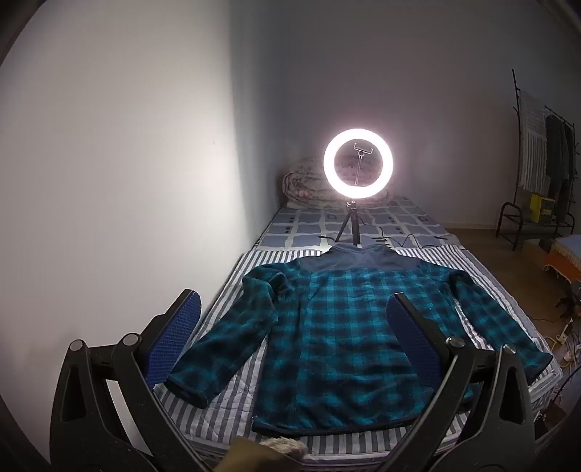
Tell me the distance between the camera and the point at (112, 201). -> about 26.6 cm
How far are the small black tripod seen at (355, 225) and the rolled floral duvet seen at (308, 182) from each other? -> about 59.4 cm
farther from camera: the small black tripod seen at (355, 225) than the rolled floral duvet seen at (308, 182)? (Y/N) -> N
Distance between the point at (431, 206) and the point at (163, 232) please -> about 197.1 cm
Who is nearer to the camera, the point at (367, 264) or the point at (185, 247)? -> the point at (185, 247)
